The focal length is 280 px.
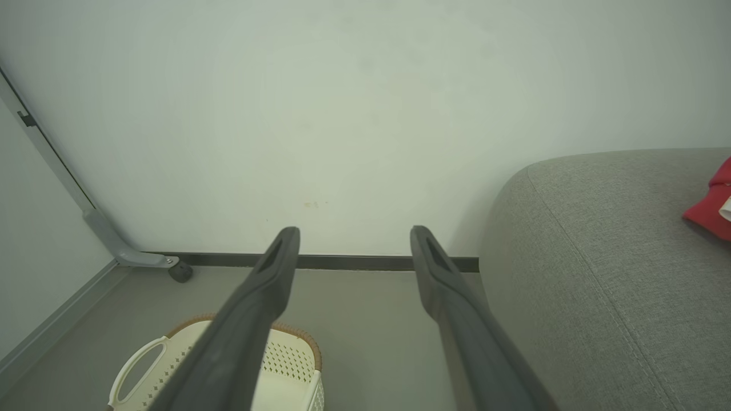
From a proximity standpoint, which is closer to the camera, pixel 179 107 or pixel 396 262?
pixel 179 107

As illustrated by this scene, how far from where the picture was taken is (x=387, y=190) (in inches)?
23.50

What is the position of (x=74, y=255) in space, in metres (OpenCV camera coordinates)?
(-0.758, 0.129, 0.693)

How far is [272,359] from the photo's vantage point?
0.49m

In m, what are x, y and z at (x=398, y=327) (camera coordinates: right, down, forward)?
(0.071, 0.262, 0.591)

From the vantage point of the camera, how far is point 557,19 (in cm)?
39.9

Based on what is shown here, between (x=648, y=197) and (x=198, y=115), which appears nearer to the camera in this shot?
(x=648, y=197)

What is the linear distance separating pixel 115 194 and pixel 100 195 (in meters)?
0.06

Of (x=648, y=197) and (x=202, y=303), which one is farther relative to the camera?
(x=202, y=303)

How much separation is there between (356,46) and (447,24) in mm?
141

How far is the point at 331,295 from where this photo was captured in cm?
69.1

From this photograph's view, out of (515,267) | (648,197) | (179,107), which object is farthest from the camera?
(179,107)

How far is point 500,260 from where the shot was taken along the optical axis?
431 mm

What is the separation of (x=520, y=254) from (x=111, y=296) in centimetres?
105.0

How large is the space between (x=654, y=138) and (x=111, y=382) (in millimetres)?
1147

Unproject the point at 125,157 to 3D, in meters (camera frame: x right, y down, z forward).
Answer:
(-0.564, -0.114, 0.655)

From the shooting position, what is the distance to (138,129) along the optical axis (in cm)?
60.9

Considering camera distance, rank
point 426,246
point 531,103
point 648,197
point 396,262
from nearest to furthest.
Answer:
point 426,246, point 648,197, point 531,103, point 396,262

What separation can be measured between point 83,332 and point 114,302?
10.2 centimetres

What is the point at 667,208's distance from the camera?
26.8cm

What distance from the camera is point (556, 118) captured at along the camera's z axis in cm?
46.8

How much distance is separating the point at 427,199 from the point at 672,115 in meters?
0.41

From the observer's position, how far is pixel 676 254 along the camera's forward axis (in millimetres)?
227
